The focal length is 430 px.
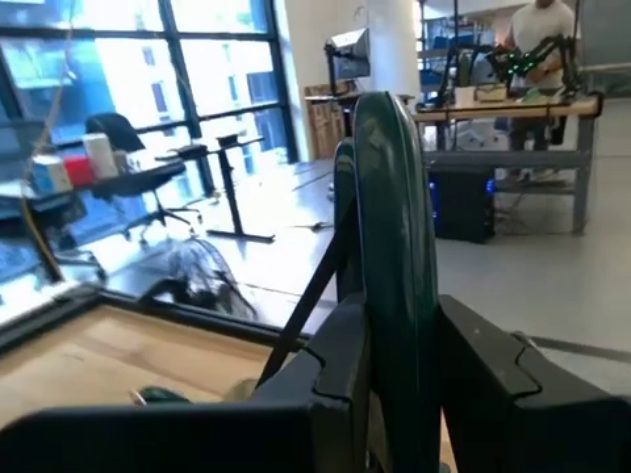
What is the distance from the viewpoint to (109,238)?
12.263ft

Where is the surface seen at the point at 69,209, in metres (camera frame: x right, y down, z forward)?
(-1.570, -0.174, 2.939)

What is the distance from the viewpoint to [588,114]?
2489 millimetres

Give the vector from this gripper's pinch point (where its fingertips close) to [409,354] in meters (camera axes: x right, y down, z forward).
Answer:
(-0.004, 0.005, -0.022)

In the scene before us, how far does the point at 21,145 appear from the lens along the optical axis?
10.310 feet

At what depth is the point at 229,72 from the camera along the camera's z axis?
4.673 meters

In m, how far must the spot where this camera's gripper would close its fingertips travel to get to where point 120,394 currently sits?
0.526

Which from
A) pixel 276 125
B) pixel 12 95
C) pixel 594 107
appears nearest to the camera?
pixel 594 107

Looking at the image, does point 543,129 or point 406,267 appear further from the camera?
point 543,129

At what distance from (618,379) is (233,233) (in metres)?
2.825

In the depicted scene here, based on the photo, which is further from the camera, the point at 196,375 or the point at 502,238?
the point at 502,238

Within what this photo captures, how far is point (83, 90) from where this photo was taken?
11.803 feet

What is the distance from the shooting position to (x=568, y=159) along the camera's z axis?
2.610 meters

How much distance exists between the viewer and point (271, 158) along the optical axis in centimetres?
522.9

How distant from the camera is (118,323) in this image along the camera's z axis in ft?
2.306

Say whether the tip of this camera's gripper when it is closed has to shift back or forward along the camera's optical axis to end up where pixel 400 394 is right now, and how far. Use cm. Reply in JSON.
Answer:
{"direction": "back", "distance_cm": 2.2}

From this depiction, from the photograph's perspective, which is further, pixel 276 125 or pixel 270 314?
pixel 276 125

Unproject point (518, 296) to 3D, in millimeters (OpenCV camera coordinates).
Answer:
(1052, 309, 2100)

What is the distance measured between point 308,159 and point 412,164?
544.1 cm

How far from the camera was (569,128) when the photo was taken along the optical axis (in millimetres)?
2875

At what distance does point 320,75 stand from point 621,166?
3.418 meters

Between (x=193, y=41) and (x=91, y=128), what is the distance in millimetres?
1536

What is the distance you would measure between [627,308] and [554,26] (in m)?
2.189

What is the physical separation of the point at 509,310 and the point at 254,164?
3.633 m

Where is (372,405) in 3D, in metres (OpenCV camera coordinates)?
(0.012, 0.035, 0.088)

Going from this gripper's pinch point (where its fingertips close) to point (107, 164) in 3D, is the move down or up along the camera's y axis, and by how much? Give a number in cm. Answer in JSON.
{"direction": "up", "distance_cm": 39.3}

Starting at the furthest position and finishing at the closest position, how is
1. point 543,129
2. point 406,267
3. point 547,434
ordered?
point 543,129 → point 406,267 → point 547,434
